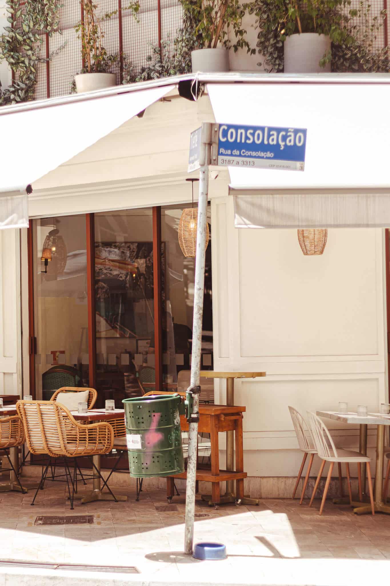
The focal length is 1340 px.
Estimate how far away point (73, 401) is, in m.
15.437
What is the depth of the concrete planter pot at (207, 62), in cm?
1380.5
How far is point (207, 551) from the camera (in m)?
9.000
